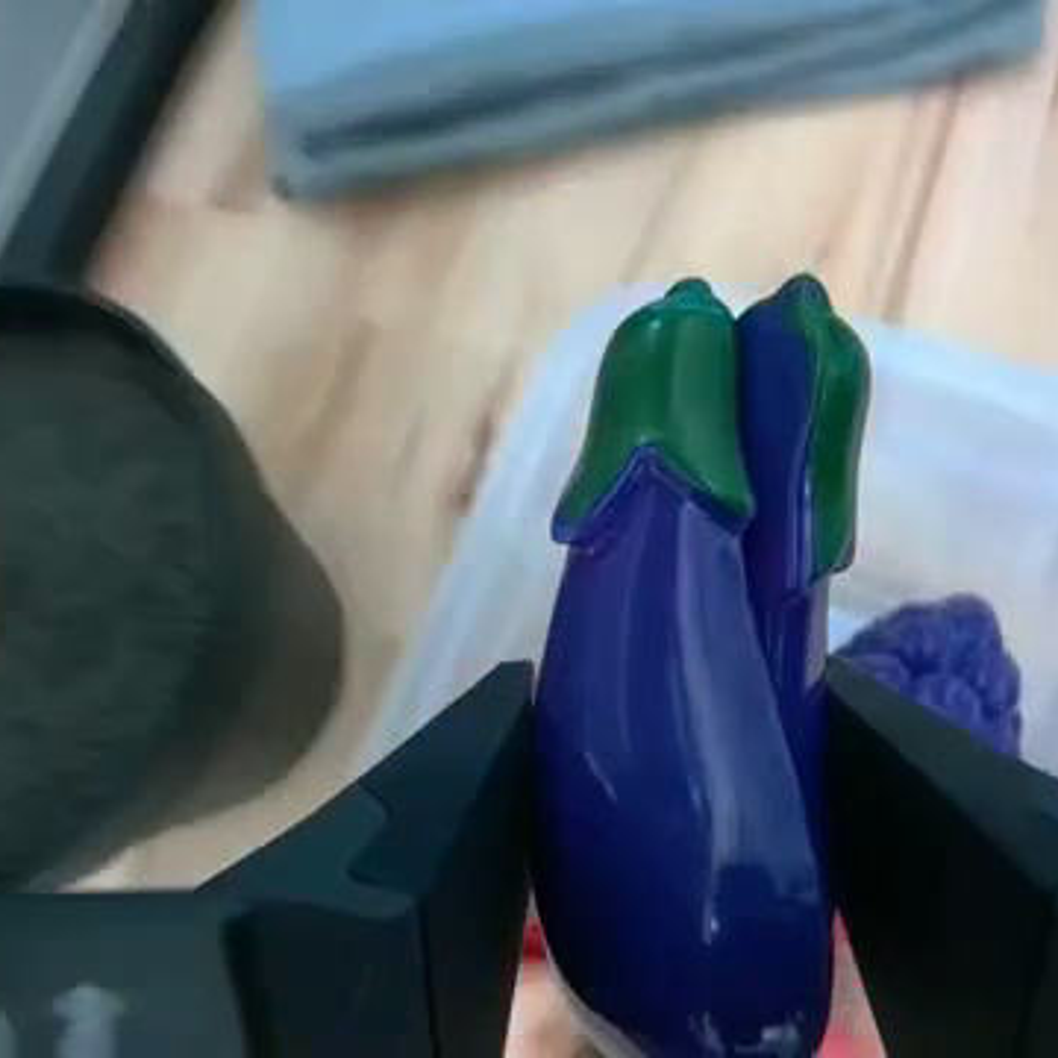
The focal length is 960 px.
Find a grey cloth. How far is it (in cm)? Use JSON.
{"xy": [448, 83], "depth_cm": 27.3}
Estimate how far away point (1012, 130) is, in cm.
26.7
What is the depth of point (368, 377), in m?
0.279
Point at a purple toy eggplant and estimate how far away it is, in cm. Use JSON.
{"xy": [800, 351], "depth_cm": 8.8}
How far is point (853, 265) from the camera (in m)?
0.264
